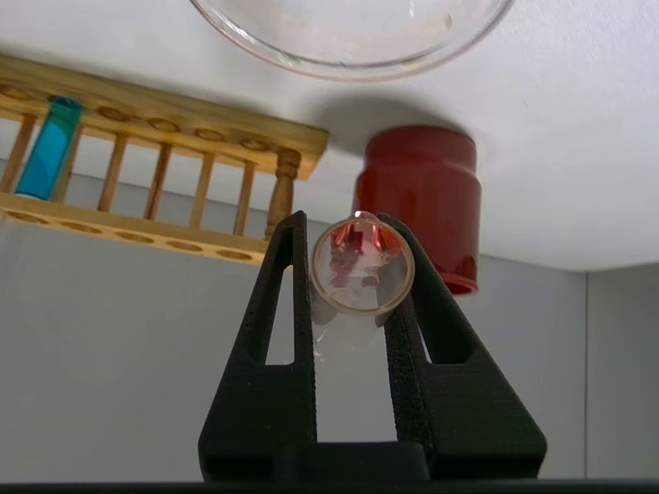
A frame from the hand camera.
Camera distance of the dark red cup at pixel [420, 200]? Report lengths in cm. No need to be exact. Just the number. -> 25
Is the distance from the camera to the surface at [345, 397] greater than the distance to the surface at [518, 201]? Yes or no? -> Yes
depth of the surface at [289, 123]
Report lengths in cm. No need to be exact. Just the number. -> 27
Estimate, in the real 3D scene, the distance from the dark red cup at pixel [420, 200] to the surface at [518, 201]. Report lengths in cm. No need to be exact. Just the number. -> 15
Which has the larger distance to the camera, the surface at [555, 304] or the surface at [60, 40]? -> surface at [555, 304]
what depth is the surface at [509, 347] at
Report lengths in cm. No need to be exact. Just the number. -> 54
